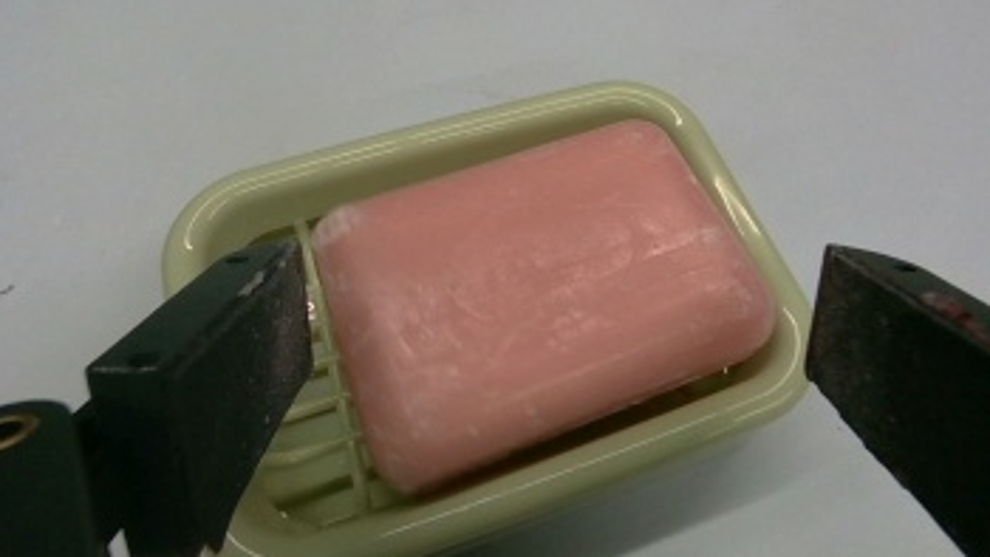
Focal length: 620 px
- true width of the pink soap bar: 5.2 cm
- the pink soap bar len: 7.5 cm
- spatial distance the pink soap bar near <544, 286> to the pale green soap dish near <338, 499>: 5.8 cm
